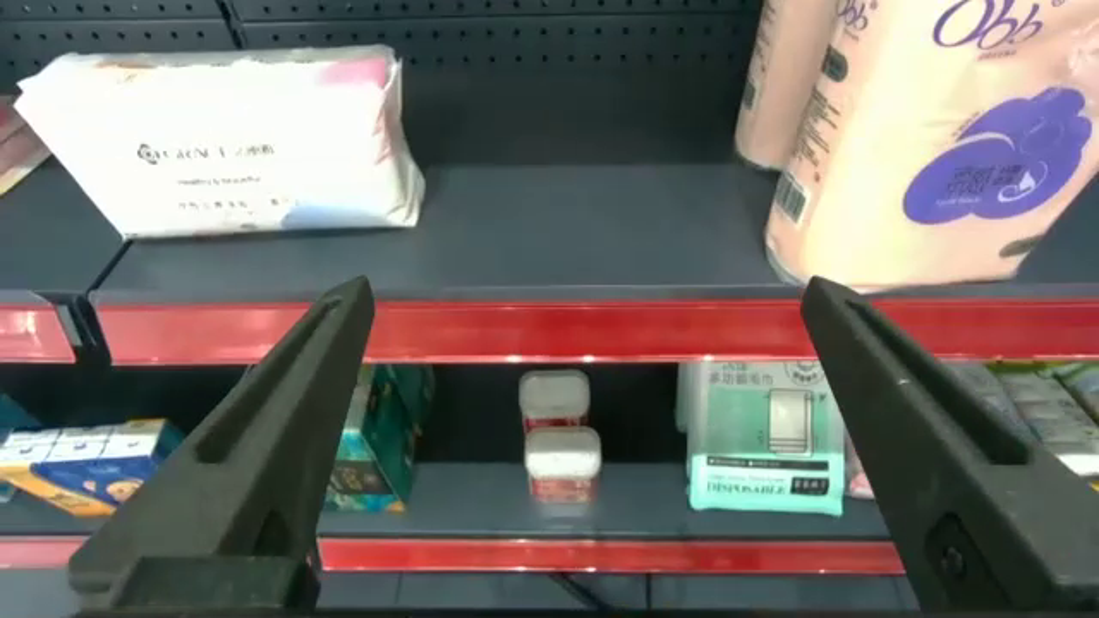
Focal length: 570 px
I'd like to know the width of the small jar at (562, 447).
7.8 cm
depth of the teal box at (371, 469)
55.7 cm
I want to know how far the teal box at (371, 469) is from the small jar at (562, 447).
19.6 cm
